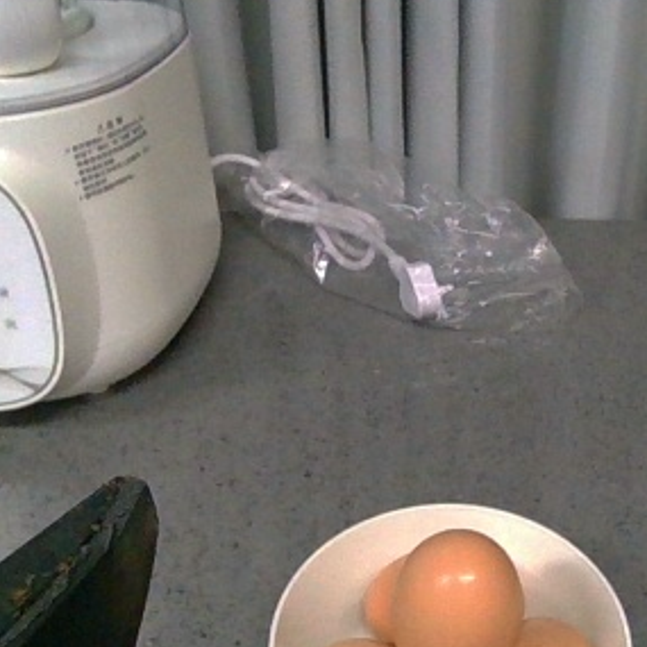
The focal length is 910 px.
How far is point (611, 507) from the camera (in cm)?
41.3
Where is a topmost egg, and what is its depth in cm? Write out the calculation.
Pixel: (461, 593)
Endpoints: (393, 607), (523, 607)
Size in pixels = 523 - 393 = 130 px
Physical size ≈ 4.0 cm
Distance from the camera = focal length * physical size / size in pixels = 910 * 4.0 / 130 = 28.0 cm
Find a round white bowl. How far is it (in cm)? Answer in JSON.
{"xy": [321, 609], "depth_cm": 32.3}
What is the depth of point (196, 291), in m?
0.508
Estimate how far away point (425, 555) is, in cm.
28.7
